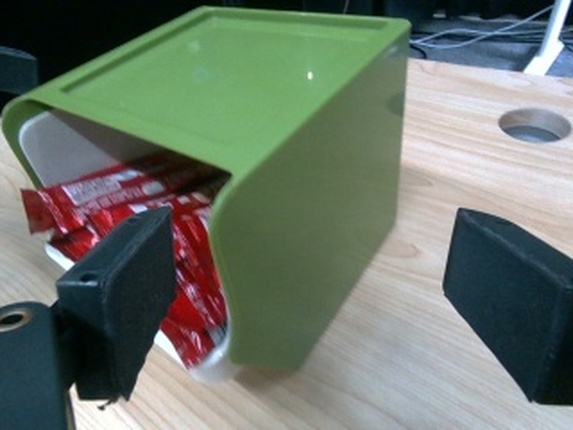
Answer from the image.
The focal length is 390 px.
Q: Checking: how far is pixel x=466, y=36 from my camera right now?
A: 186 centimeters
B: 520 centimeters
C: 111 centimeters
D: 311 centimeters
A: A: 186 centimeters
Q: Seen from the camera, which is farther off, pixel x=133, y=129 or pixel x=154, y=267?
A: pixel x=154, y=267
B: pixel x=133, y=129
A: B: pixel x=133, y=129
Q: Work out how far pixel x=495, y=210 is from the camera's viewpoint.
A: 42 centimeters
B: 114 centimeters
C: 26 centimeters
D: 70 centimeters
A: C: 26 centimeters
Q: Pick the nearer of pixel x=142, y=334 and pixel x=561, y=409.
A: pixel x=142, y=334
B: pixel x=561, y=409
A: A: pixel x=142, y=334
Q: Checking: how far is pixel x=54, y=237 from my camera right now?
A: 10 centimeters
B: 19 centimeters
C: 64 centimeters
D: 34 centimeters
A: B: 19 centimeters
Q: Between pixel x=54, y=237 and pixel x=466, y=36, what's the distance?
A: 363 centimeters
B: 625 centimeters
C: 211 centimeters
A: C: 211 centimeters
